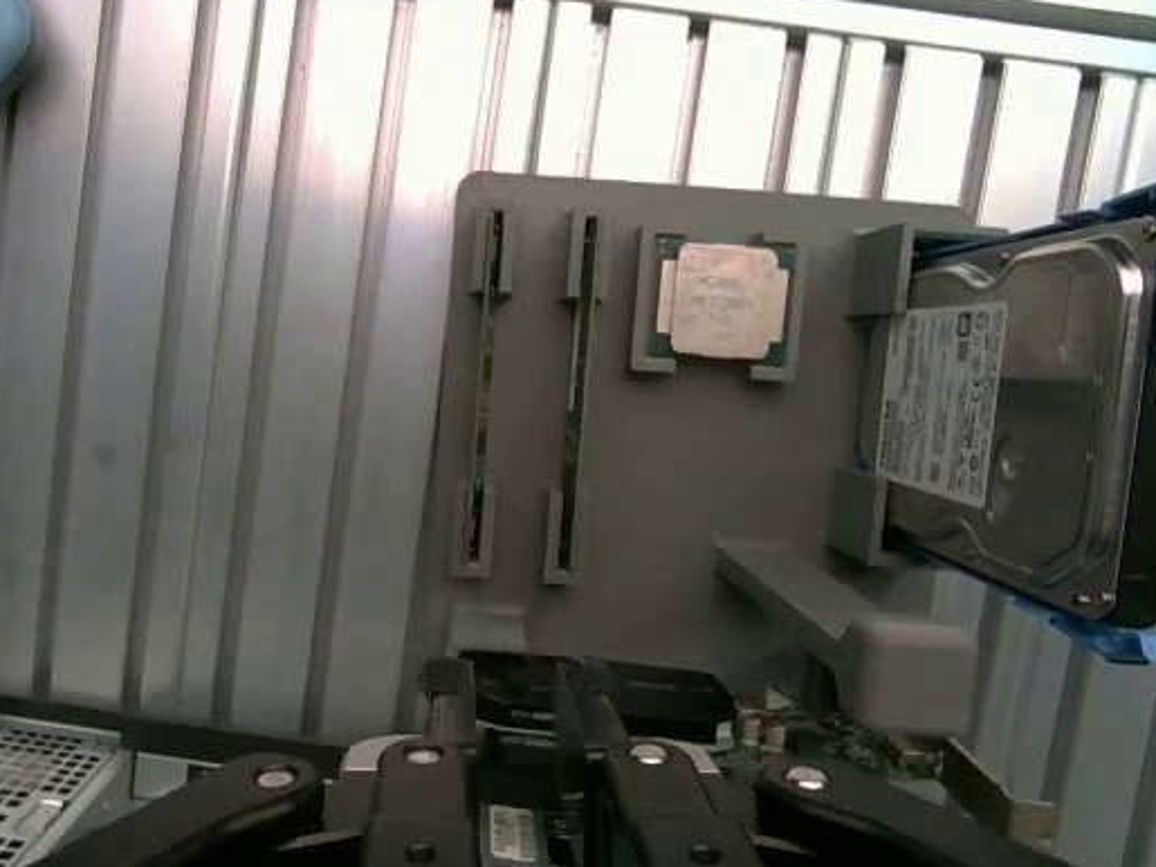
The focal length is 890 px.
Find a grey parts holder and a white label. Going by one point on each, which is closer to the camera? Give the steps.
Grey parts holder: pixel (694, 450), depth: about 35.8 cm
White label: pixel (943, 349), depth: about 29.0 cm
Depths: 29.0 < 35.8
Closer to the camera: white label
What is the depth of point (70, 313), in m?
0.37
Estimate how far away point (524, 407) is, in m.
0.36
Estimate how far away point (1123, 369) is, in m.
0.21
